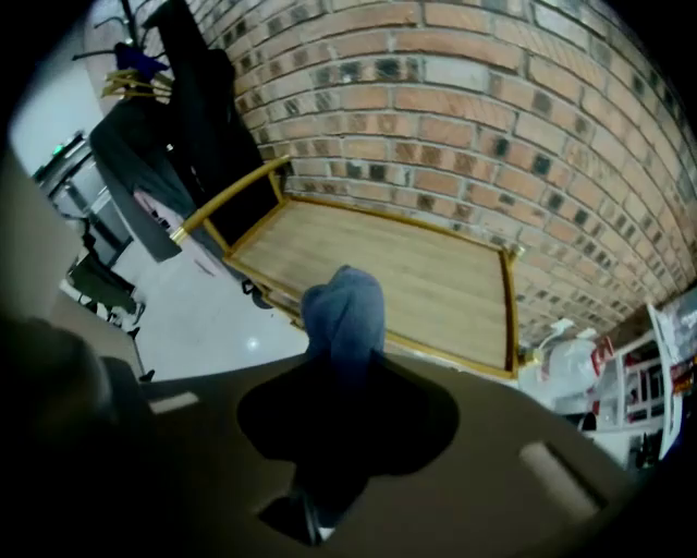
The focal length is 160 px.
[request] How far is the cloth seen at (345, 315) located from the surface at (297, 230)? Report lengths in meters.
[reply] 0.359 m
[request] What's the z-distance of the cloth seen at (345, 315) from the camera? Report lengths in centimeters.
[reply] 10.4 cm
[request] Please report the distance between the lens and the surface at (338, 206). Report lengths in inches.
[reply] 17.5 in
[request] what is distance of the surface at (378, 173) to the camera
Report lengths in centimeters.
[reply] 38.8 cm
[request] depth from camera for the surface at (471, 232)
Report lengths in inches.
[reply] 15.5 in
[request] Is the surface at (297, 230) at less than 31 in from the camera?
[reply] Yes
